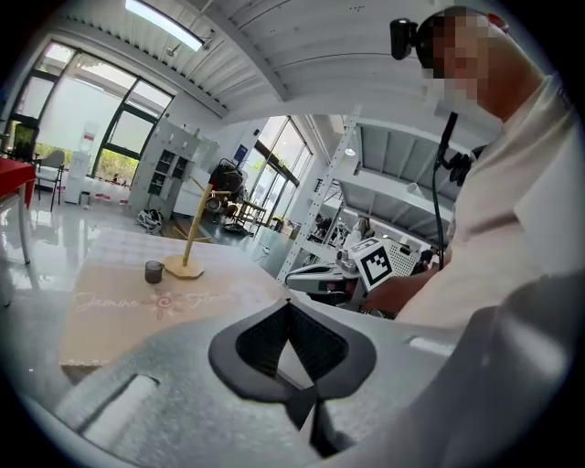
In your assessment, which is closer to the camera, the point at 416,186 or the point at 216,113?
the point at 416,186

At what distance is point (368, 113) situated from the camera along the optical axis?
0.70 m

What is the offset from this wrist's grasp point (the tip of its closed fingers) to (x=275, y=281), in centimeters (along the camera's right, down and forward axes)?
(-9.1, 21.1, 61.8)

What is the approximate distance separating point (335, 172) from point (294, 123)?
5.22 metres

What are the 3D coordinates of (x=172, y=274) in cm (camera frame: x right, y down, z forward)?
(-41.8, 14.8, 38.9)

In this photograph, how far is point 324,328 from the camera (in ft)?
0.22

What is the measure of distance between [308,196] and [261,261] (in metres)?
4.95

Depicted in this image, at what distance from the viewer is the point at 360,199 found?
36.28 inches

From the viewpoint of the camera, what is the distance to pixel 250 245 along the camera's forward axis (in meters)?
2.77

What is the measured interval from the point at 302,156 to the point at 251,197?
3046 millimetres

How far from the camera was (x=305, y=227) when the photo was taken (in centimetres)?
75.5

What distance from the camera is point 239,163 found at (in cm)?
341.3

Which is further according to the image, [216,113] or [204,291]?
[216,113]

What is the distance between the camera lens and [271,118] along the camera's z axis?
3665 millimetres

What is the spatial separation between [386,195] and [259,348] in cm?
77.8

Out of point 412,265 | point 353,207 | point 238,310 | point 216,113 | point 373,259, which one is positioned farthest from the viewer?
point 216,113

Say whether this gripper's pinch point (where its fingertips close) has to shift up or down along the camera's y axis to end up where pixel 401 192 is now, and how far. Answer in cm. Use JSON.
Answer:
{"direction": "up", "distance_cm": 25.1}

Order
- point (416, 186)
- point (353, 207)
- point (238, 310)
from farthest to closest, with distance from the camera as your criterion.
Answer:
point (353, 207)
point (416, 186)
point (238, 310)

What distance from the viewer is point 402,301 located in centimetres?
21.7

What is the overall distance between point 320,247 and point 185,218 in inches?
122.84

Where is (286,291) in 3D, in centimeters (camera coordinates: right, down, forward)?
(-2.2, 29.7, 67.0)

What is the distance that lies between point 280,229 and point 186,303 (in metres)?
5.15

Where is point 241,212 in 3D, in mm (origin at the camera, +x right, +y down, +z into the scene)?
(-1420, -587, 3856)

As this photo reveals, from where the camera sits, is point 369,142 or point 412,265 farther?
point 369,142

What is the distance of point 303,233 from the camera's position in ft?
2.48

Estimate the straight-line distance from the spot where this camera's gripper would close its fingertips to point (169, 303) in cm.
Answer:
40.9

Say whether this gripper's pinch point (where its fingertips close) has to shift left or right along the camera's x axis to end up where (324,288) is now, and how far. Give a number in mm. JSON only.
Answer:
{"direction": "right", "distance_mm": 51}
